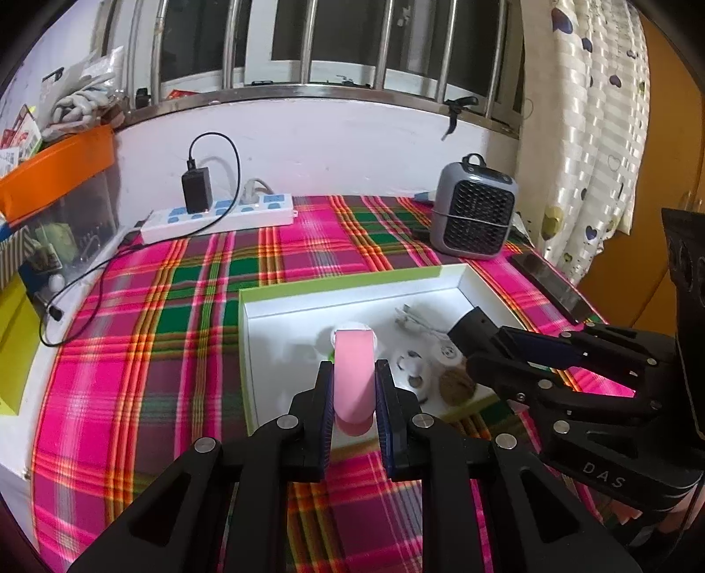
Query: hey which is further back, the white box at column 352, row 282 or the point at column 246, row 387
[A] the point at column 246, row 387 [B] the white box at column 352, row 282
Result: [B]
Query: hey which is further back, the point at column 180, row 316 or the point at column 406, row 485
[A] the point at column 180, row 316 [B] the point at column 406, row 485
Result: [A]
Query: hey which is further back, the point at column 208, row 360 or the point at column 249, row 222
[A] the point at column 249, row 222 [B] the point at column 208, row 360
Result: [A]
